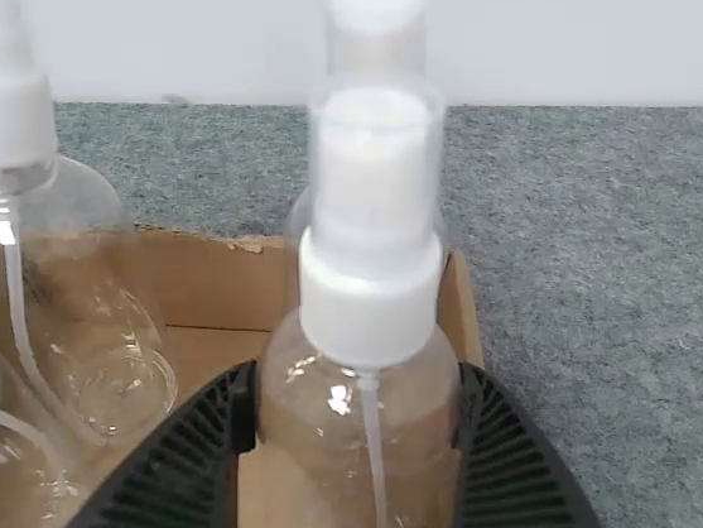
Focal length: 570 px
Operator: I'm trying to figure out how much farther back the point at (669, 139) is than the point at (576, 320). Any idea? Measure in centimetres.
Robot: 8.5 centimeters
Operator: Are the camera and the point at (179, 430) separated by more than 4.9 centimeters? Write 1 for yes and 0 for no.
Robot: 1
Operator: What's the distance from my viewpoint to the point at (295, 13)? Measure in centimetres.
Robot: 29.8 centimeters
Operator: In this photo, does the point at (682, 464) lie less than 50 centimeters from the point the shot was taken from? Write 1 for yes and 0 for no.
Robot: 1
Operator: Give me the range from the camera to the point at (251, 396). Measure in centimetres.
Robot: 11.4 centimeters
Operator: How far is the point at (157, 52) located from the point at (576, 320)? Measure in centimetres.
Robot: 24.8 centimeters
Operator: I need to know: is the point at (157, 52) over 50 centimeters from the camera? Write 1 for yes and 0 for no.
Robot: 0
